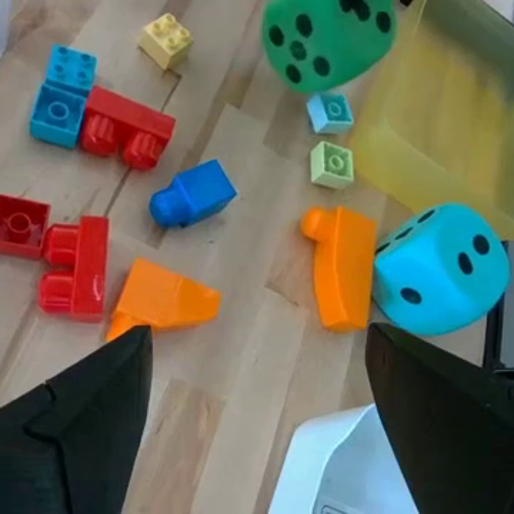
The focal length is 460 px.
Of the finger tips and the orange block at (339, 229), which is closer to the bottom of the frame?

The finger tips

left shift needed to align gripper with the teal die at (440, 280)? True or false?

False

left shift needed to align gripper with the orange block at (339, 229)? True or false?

False

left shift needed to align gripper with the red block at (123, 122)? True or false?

True

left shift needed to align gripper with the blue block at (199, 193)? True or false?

True

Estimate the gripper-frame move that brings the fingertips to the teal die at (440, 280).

0.151 m to the right / 0.074 m down / 0.218 m forward

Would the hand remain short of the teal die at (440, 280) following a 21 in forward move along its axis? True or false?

False

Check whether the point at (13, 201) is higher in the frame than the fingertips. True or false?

True

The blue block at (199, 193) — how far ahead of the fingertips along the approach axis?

0.231 m

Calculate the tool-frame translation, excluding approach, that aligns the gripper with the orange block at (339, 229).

0.084 m to the right / 0.047 m down

